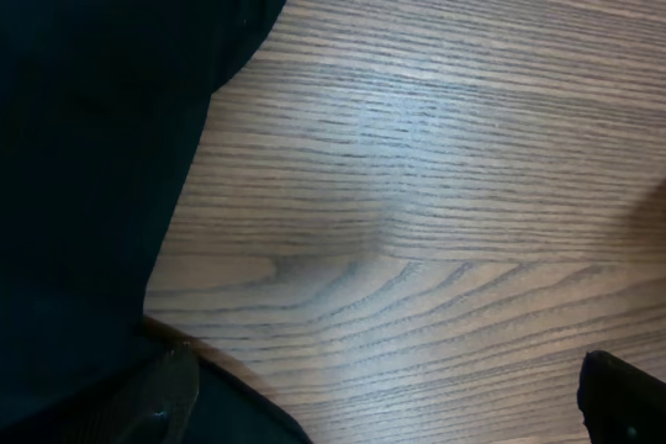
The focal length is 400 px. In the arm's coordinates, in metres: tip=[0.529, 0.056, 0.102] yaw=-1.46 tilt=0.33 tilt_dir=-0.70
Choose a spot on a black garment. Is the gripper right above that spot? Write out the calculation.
Black garment: pixel (111, 67)
Spot straight below the gripper: (336, 242)
Offset right in the image ≈ -0.084 m
Offset up in the image ≈ 0.076 m
Image right, in the arm's axes = (cos(yaw), sin(yaw)) = (cos(-1.46), sin(-1.46)) = (0.111, -0.994)
Image up, in the arm's axes = (-sin(yaw), cos(yaw)) = (0.994, 0.111)
Move = offset right × image right + offset up × image up = -0.084 × (0.111, -0.994) + 0.076 × (0.994, 0.111) = (0.066, 0.092) m
New position = tip + move = (0.529, 0.056) + (0.066, 0.092) = (0.595, 0.148) m
Distance to move = √(0.066² + 0.092²) = 0.113 m
Lined up (within 0.02 m)? 0.113 ≥ 0.02, so no
